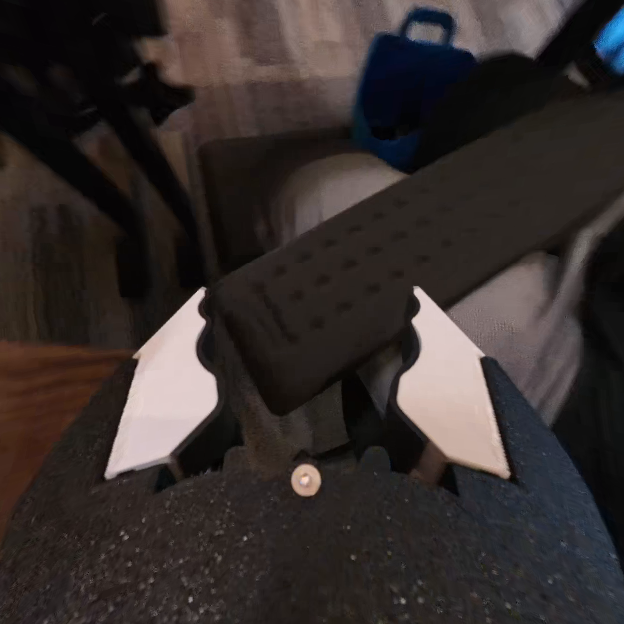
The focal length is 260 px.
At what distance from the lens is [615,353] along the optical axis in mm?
157

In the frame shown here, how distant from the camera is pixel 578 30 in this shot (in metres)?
0.553

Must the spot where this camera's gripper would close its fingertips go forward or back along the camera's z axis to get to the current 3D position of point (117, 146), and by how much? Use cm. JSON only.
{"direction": "forward", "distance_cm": 74.2}

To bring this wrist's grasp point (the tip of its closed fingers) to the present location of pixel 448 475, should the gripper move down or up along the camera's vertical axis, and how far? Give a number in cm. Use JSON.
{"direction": "down", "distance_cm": 5.2}

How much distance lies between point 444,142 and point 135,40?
0.345 m

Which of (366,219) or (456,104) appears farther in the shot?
(456,104)

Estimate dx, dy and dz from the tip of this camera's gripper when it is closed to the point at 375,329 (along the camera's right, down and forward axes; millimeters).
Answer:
(40, 26, 12)

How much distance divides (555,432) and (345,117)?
47.43 inches

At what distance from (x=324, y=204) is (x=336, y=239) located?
0.191ft

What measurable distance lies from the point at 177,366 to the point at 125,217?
37.57 inches

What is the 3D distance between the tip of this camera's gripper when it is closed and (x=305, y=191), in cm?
13.0

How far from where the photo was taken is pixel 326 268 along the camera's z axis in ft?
0.583

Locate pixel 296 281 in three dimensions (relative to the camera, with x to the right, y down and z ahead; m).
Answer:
(-0.010, -0.021, 0.175)

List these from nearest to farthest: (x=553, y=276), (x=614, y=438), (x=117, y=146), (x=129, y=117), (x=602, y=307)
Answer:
(x=614, y=438) → (x=602, y=307) → (x=553, y=276) → (x=129, y=117) → (x=117, y=146)

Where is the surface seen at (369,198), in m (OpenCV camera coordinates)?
(0.044, -0.087, 0.200)

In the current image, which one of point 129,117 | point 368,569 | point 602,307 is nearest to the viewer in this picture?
point 368,569

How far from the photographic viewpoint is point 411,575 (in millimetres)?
40

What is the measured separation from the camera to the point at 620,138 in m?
0.225

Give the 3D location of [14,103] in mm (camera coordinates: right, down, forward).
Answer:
(-531, -372, 467)

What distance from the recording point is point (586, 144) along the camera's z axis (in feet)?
0.734

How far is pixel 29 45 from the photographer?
119mm

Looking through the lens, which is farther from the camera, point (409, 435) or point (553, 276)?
point (553, 276)

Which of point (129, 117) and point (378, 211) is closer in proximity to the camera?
point (378, 211)

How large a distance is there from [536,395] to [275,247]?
248 mm

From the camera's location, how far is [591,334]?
0.558ft

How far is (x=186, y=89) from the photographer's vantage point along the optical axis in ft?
0.686

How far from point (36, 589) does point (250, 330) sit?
0.420 ft
